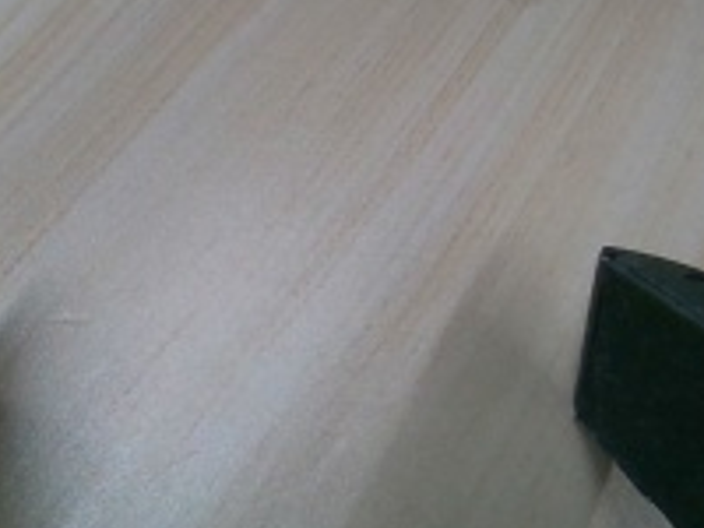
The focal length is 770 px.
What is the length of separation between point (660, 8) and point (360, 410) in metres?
0.099

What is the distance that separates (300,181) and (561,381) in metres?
0.049

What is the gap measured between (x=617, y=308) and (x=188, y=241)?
0.060 meters

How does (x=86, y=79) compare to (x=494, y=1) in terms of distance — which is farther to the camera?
(x=494, y=1)

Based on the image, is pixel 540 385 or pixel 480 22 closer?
pixel 540 385

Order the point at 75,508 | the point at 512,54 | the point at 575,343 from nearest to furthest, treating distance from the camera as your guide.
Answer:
the point at 75,508 → the point at 575,343 → the point at 512,54

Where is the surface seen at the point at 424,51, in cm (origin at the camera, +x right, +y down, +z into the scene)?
(1.2, -3.8, 14.0)

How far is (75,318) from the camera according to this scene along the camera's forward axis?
0.350ft

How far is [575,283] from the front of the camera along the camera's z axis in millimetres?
124

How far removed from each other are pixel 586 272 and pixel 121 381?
0.072 meters

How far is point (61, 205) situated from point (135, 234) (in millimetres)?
13

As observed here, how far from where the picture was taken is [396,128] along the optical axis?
131 millimetres

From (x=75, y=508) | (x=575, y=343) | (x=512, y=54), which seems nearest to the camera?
(x=75, y=508)

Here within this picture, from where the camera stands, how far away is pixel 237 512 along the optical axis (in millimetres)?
100

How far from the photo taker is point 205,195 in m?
0.119

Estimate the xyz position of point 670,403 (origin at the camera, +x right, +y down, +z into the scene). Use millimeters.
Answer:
(32, 14, 86)

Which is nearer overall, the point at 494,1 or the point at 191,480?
the point at 191,480

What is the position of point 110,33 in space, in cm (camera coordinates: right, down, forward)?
(-4.3, -4.1, 13.1)

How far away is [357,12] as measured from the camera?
0.142m

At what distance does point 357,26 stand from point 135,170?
5.0 centimetres

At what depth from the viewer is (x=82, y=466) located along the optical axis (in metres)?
0.098

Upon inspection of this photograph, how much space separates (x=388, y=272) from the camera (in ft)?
0.391

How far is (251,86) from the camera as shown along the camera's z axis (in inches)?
5.14
